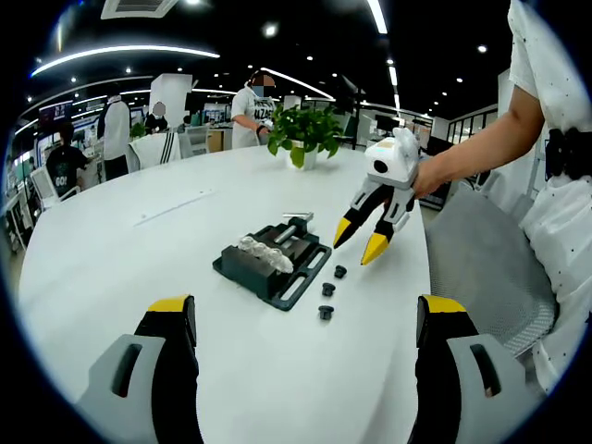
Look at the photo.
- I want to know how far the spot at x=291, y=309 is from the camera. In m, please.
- It's 0.222 meters away.
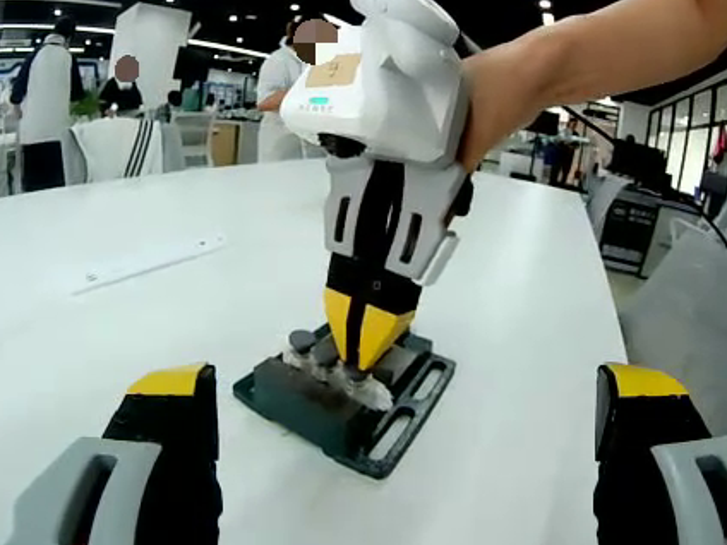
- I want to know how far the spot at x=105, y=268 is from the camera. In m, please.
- It's 0.415 meters away.
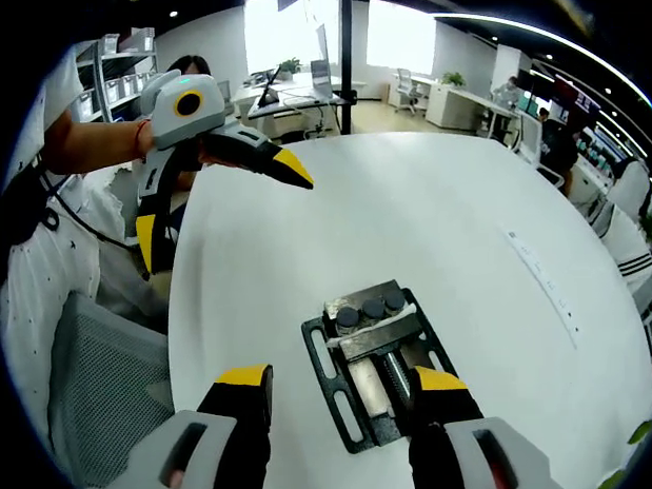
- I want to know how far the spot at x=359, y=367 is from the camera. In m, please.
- It's 0.181 meters away.
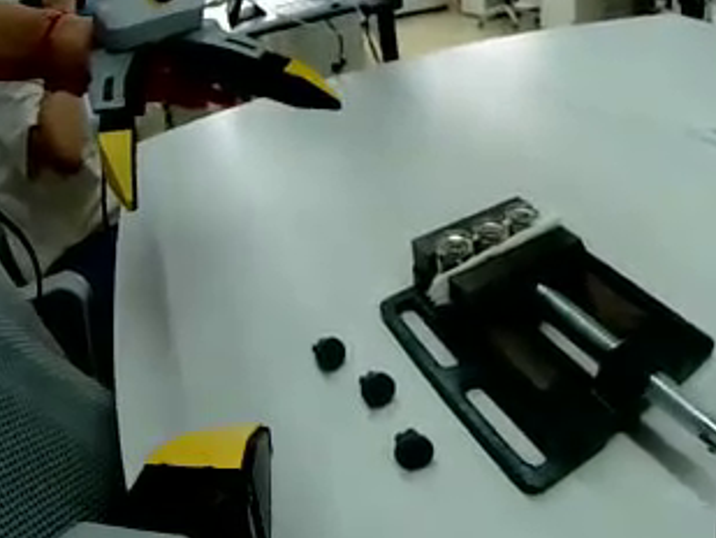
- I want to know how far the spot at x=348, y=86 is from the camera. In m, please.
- It's 0.679 meters away.
